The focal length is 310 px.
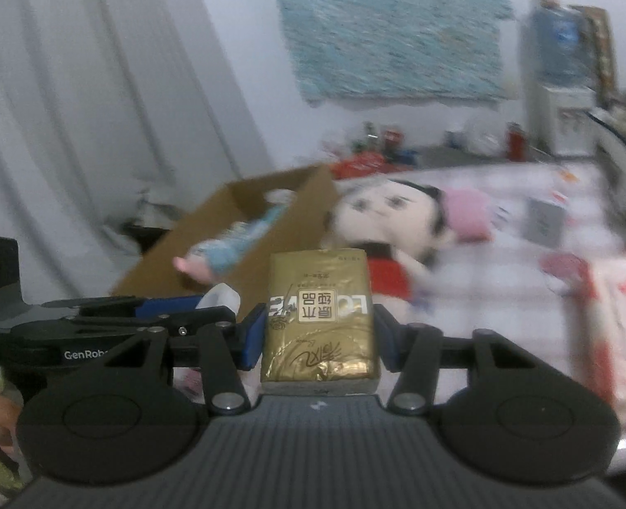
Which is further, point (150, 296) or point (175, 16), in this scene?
point (175, 16)

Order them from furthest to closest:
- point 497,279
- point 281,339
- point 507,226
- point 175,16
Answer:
point 175,16
point 507,226
point 497,279
point 281,339

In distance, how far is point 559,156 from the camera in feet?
3.75

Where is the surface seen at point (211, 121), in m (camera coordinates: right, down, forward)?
(-0.579, -0.746, 1.566)

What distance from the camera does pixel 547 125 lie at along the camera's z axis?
45.74 inches

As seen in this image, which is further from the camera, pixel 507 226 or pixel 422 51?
pixel 422 51

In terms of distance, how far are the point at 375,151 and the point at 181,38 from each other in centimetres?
133.6

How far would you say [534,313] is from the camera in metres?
0.28

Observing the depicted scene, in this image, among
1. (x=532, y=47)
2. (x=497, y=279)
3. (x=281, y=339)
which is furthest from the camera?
(x=532, y=47)

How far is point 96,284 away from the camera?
1.10 metres

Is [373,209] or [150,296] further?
[150,296]

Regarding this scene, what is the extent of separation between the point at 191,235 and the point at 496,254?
57.1cm

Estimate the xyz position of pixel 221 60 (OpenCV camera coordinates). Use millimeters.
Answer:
(-468, -968, 1281)

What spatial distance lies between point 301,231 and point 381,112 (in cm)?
154.7

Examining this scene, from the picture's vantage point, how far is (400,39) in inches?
52.89

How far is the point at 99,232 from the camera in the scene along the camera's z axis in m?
1.31

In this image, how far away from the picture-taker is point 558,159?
3.704 feet

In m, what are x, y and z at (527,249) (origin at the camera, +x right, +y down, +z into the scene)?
(0.294, -0.004, 0.351)

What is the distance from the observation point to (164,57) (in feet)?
4.12

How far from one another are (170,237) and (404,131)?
5.258 feet

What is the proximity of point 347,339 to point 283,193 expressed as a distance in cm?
55.2

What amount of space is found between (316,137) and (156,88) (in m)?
1.05

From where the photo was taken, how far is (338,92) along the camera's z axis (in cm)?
170.9
